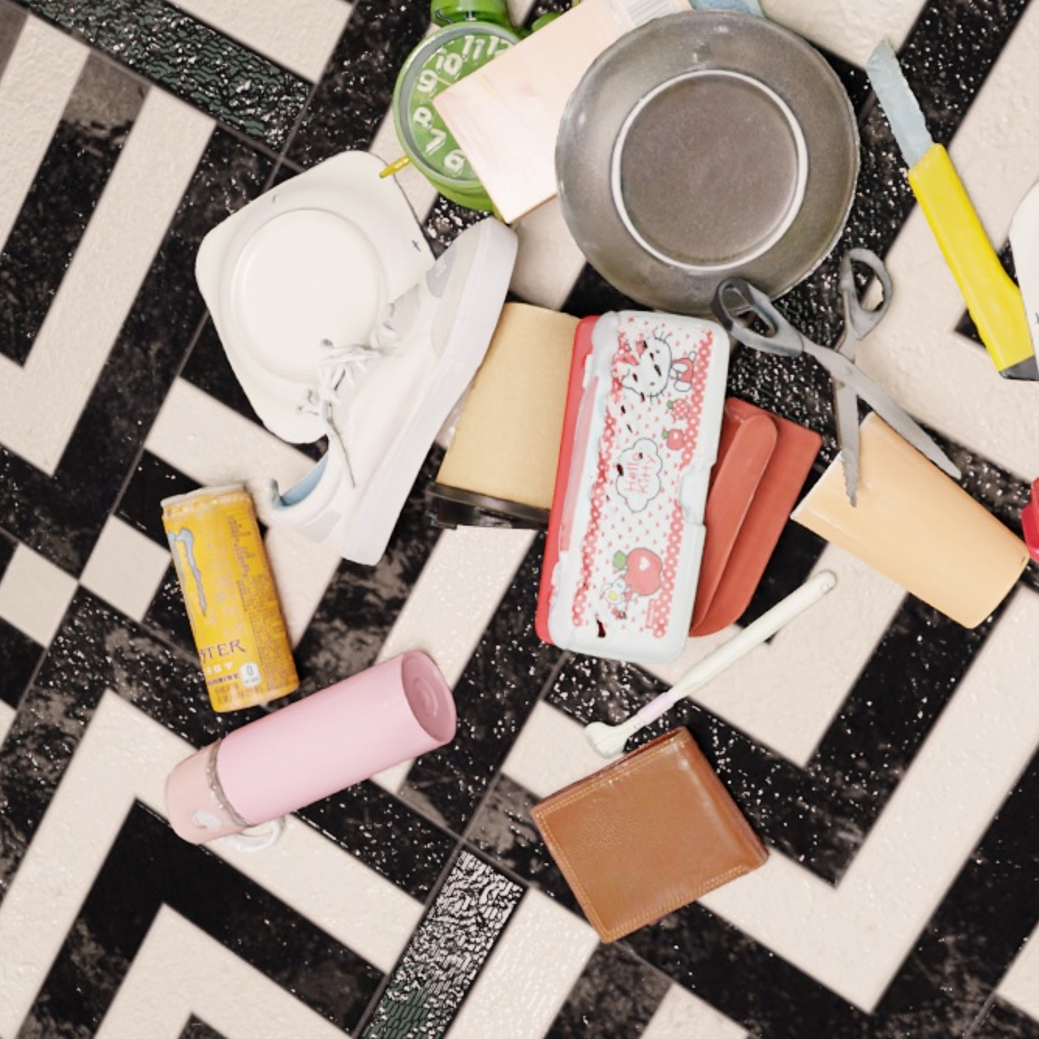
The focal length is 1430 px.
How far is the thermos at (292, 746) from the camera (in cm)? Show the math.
Edges: (168, 822), (449, 687)
Physical size parallel to the image plane ≈ 20.6 cm
Size in the image = sqrt((449 - 168)^2 + (822 - 687)^2) = 312 px
Distance = focal length * physical size / size in the image = 1430 * 20.6 / 312 = 94.4 cm
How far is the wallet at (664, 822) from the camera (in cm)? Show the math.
Edges: (564, 880), (729, 791)
Physical size parallel to the image plane ≈ 11.8 cm
Size in the image = sqrt((729 - 564)^2 + (880 - 791)^2) = 187 px
Distance = focal length * physical size / size in the image = 1430 * 11.8 / 187 = 90.2 cm
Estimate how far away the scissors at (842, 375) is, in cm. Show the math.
Edges: (869, 251), (950, 477)
Physical size parallel to the image plane ≈ 13.7 cm
Size in the image = sqrt((950 - 869)^2 + (477 - 251)^2) = 240 px
Distance = focal length * physical size / size in the image = 1430 * 13.7 / 240 = 81.6 cm
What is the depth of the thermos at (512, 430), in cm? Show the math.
Edges: (521, 302), (483, 527)
Physical size parallel to the image plane ≈ 14.0 cm
Size in the image = sqrt((521 - 483)^2 + (527 - 302)^2) = 228 px
Distance = focal length * physical size / size in the image = 1430 * 14.0 / 228 = 87.8 cm
